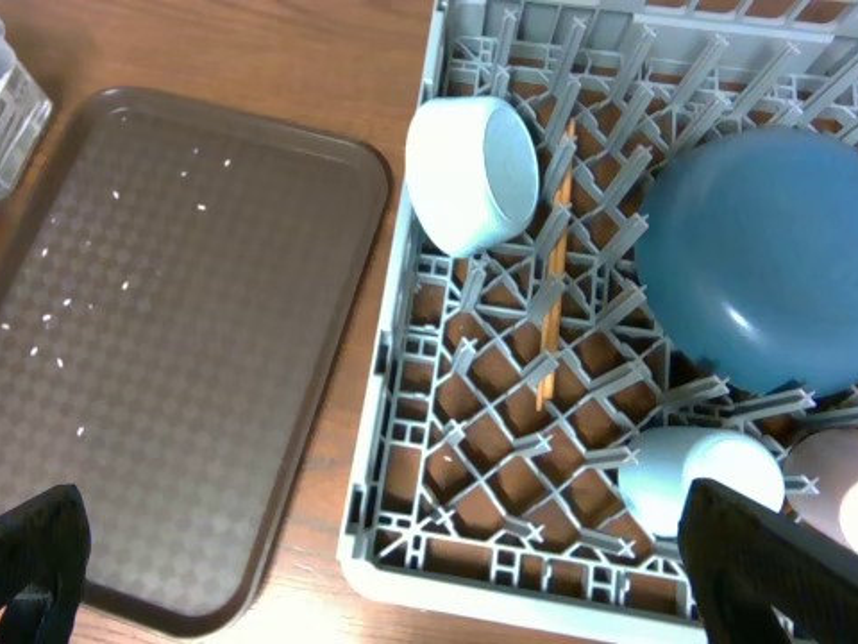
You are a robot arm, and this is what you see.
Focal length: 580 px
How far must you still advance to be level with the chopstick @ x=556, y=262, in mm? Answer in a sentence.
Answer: The chopstick @ x=556, y=262 lies ahead of the gripper tips, along the gripper axis, by 361 mm.
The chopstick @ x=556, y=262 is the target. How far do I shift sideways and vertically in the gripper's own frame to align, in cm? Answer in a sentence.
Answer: To line the gripper up with the chopstick @ x=556, y=262 in its own frame, it should move 13.1 cm right and 7.6 cm down.
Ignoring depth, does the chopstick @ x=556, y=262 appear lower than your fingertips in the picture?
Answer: No.
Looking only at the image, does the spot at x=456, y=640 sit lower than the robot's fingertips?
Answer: Yes.
